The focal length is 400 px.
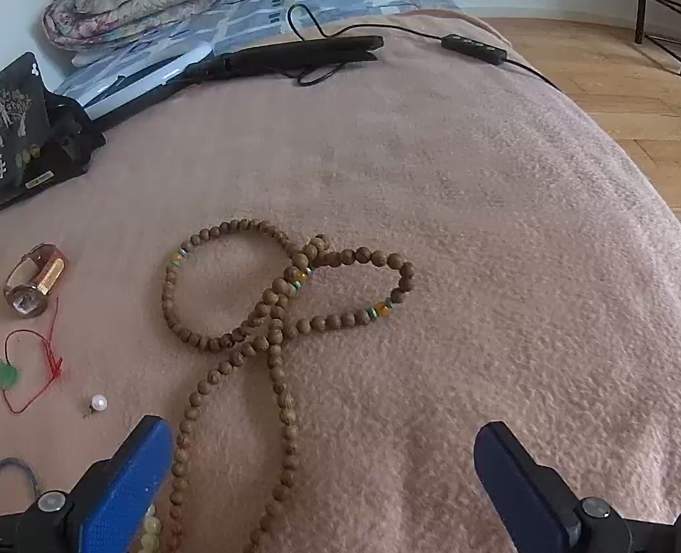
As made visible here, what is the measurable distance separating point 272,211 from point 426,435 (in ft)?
0.51

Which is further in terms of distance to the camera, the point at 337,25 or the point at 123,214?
the point at 337,25

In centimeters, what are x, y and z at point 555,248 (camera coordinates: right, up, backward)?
(10.8, 1.6, -18.2)

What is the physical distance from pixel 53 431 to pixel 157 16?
1123mm

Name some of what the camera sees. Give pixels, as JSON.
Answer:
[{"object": "wooden bead strand", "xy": [265, 343]}]

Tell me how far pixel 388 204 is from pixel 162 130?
27.0cm

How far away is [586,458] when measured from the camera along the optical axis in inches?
4.71

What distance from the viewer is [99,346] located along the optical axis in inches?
7.68

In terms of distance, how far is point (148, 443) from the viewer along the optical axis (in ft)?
0.30

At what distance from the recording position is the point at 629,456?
115 mm

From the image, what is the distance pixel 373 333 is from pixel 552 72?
3.962ft

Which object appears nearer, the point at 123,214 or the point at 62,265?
the point at 62,265

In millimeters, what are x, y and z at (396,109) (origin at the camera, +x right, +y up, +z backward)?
(43, 127, -286)

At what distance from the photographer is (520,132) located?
0.805ft

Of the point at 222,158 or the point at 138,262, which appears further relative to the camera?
the point at 222,158

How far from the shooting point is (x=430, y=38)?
382 millimetres

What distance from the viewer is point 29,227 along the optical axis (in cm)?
31.3

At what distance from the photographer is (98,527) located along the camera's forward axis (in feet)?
0.19
